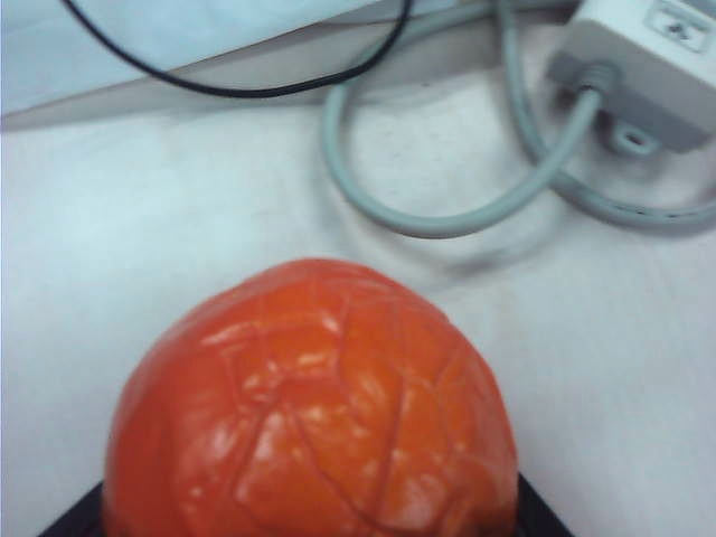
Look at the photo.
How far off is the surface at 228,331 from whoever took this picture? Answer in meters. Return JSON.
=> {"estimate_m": 0.079}
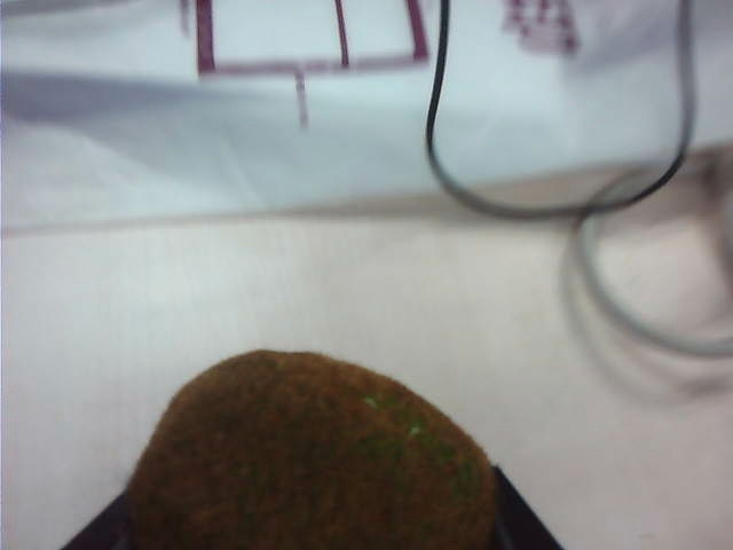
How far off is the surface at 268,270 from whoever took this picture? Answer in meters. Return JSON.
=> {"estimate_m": 0.202}
